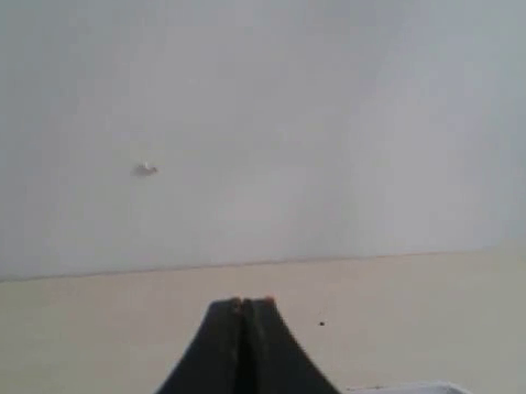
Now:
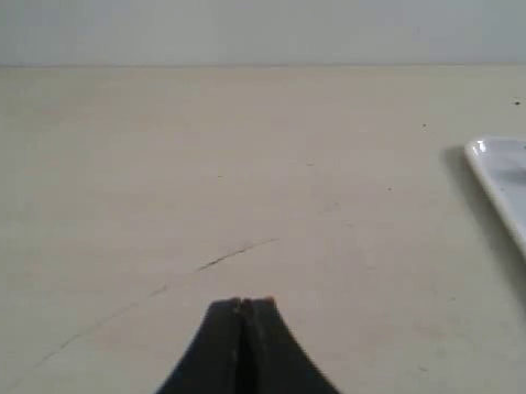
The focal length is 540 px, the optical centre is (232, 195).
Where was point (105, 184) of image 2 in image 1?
out of view
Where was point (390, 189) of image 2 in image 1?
out of view
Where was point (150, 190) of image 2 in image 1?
out of view
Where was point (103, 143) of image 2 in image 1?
out of view
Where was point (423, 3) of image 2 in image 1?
[217, 214]
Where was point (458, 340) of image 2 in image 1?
out of view
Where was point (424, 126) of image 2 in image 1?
hidden
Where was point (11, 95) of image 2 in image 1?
out of view
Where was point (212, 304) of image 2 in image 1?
on the gripper
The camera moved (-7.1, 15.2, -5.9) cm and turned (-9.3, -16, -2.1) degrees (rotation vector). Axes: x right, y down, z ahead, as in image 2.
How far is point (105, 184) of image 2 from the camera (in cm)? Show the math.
In image 1: out of view, so can't triangulate
Estimated depth ≈ 46.6 cm
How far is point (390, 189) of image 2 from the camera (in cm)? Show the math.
In image 1: out of view, so can't triangulate
Estimated depth ≈ 45.7 cm
